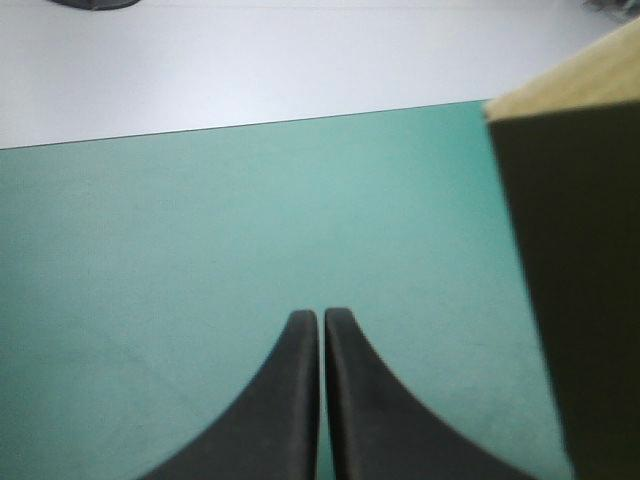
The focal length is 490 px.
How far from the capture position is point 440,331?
49.3cm

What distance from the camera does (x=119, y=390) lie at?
0.373 meters

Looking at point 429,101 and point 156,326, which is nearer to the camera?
point 156,326

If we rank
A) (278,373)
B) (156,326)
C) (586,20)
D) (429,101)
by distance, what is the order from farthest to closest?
(586,20)
(429,101)
(156,326)
(278,373)

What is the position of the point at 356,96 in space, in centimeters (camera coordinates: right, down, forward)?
(5.8, -17.1, 70.9)

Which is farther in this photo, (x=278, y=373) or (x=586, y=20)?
(x=586, y=20)

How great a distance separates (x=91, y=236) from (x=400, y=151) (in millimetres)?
393

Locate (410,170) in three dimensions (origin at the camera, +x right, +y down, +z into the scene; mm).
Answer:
(122, -58, 640)

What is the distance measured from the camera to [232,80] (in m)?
0.652

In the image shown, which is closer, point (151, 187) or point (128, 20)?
point (151, 187)

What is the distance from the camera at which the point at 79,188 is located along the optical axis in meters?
0.480

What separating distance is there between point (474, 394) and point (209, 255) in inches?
10.96

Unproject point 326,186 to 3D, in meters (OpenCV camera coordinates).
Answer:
(0.012, -0.034, 0.578)

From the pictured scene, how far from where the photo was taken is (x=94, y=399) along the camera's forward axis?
0.365m

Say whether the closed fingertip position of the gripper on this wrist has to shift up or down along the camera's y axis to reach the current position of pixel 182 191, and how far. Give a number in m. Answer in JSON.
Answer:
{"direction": "up", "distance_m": 0.056}

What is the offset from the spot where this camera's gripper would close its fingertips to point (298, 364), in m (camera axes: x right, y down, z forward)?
(-0.005, -0.005, -0.031)

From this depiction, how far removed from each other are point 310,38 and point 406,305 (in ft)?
1.529

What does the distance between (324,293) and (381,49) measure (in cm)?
48.9

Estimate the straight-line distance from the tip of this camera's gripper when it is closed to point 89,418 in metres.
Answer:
0.308

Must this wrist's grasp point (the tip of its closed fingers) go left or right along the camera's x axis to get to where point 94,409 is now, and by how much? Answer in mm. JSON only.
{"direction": "left", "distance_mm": 161}

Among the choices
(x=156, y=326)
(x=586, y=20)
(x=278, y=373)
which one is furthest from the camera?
(x=586, y=20)

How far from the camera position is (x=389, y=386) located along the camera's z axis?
82 millimetres

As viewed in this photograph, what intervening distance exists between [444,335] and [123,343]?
0.296 metres

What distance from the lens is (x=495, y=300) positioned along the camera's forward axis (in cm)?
53.9

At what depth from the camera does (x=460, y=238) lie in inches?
23.02

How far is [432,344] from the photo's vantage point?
1.576 ft

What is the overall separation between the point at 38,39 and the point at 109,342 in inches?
16.02
